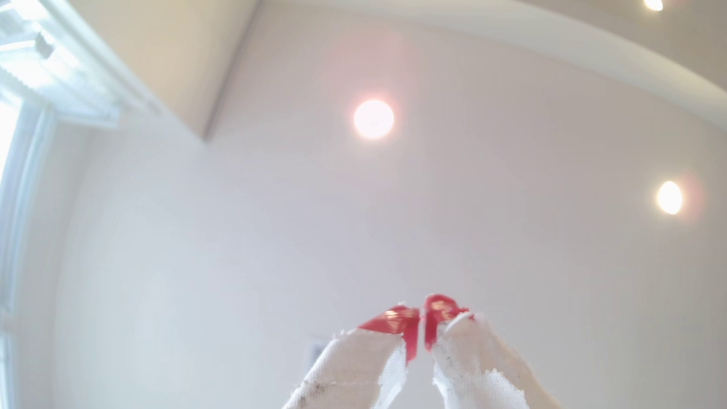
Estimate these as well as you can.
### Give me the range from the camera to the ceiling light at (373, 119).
About 77.2 centimeters.

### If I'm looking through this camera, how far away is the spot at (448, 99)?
About 77.2 centimeters.

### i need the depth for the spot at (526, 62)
About 77.9 centimeters.

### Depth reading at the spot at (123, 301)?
About 75.7 centimeters.

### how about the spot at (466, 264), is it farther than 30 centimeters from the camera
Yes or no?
Yes.

